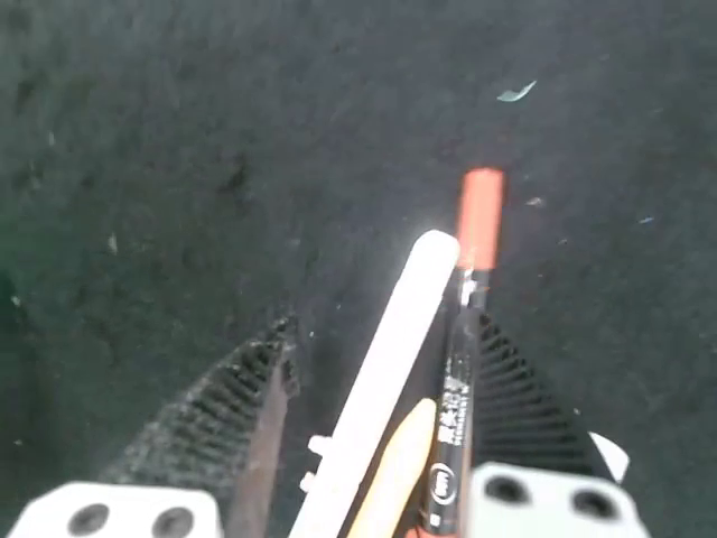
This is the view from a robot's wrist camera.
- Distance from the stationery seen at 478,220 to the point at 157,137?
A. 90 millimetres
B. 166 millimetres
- A
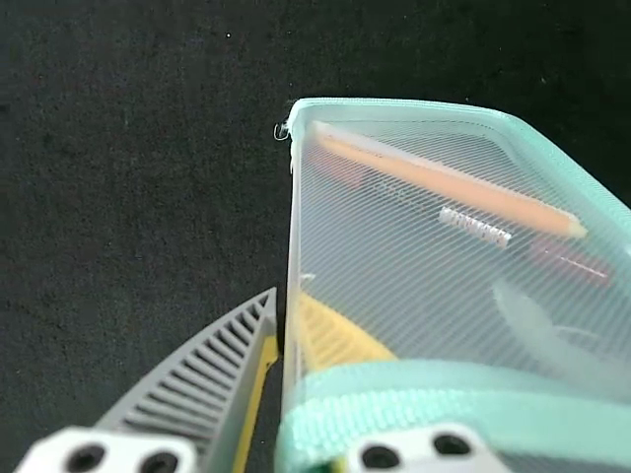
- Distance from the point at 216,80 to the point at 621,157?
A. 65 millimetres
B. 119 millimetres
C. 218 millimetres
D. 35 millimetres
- C
